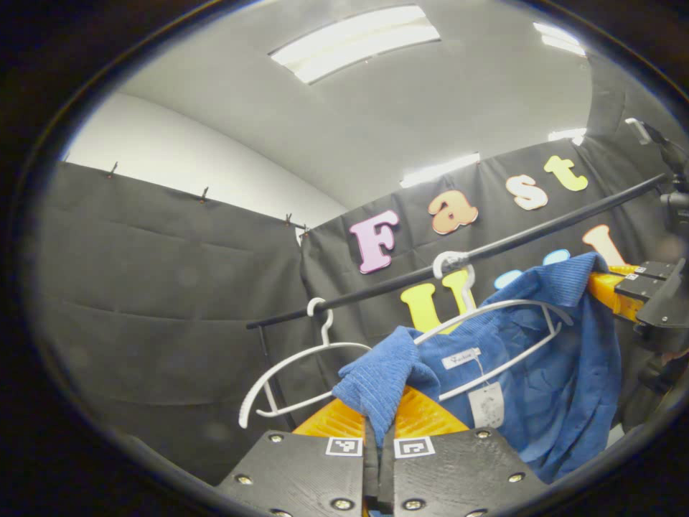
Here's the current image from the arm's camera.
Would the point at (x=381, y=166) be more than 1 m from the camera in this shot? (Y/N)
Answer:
Y
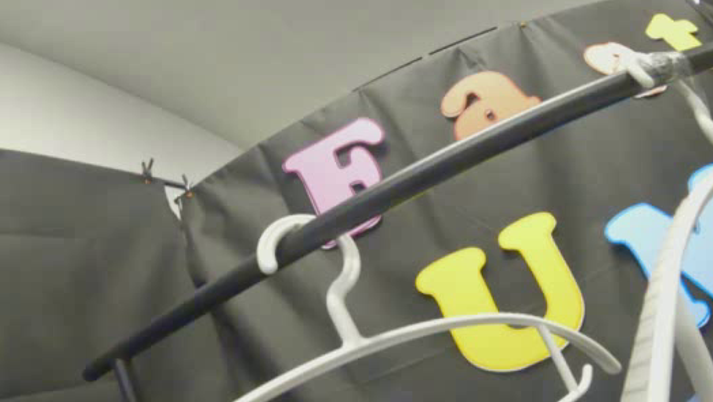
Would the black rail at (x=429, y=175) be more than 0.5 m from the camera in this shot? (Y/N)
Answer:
N
